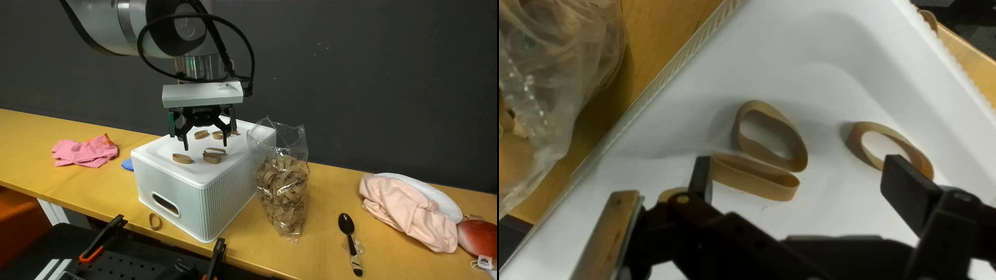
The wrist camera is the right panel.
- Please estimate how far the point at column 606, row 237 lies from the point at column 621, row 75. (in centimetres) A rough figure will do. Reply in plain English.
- Straight-line distance, the point at column 606, row 237 to the point at column 621, row 75: 28 cm.
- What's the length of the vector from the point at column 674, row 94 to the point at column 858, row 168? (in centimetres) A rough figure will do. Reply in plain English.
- Taking depth into account, the point at column 674, row 94 and the point at column 858, row 168 are 12 cm apart.
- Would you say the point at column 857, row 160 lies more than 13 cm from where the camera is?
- yes
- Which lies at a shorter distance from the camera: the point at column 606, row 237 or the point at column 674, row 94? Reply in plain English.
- Of the point at column 674, row 94 and the point at column 606, row 237, the one nearer the lens is the point at column 606, row 237.
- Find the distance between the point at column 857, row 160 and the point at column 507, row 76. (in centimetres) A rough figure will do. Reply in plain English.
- In the real scene, the point at column 857, row 160 and the point at column 507, row 76 are separated by 18 cm, point to point.
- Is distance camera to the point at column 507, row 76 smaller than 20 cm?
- yes
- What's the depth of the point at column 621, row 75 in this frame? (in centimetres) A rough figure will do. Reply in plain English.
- The picture puts the point at column 621, row 75 at a depth of 34 cm.
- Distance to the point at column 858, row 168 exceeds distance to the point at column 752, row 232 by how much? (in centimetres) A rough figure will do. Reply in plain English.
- The point at column 858, row 168 is more remote from the camera than the point at column 752, row 232 by 11 cm.
